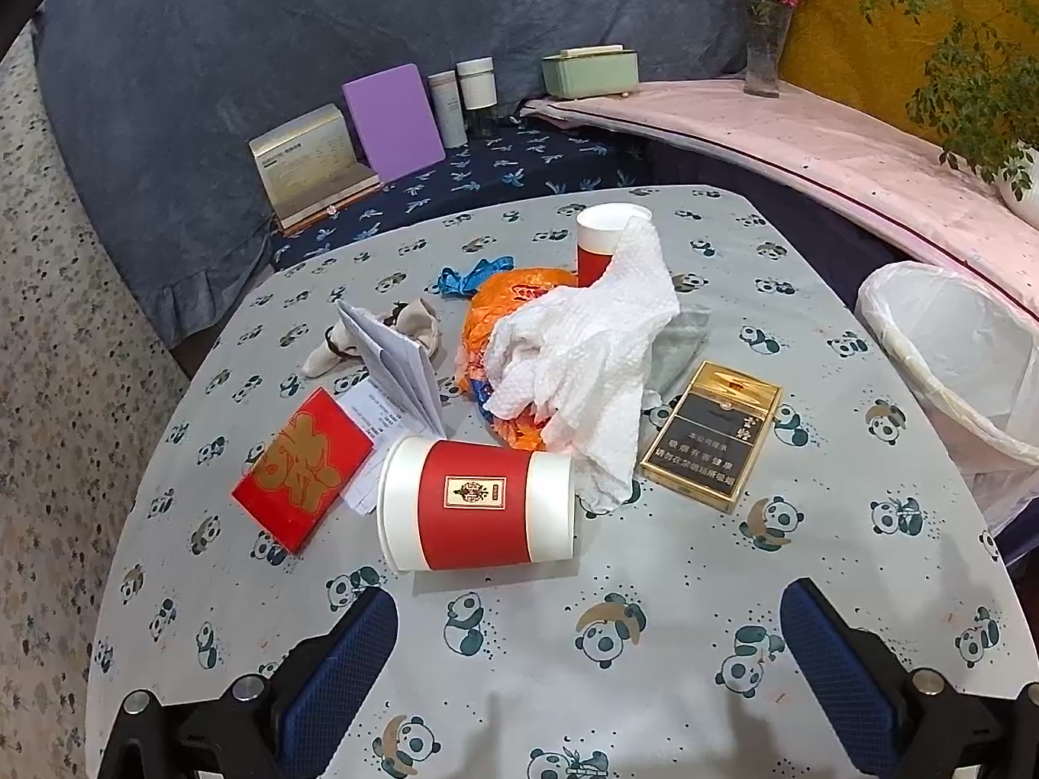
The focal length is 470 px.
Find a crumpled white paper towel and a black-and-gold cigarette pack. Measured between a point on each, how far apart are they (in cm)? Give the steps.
Crumpled white paper towel: at (584, 357), depth ≈ 24.3 cm
Black-and-gold cigarette pack: at (711, 435), depth ≈ 26.0 cm
Offset in the image plane ≈ 8.3 cm
Depth offset = 26.0 - 24.3 = 1.7 cm
Total distance = √(offset in the image plane² + depth offset²) = √(8.3² + 1.7²) = 8.5 cm
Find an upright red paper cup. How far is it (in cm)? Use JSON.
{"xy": [603, 239], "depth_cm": 27.7}
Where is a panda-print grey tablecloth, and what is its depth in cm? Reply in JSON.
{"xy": [660, 716], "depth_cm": 18.1}
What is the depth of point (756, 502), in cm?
24.4
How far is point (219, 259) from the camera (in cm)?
69.4
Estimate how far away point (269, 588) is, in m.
0.232
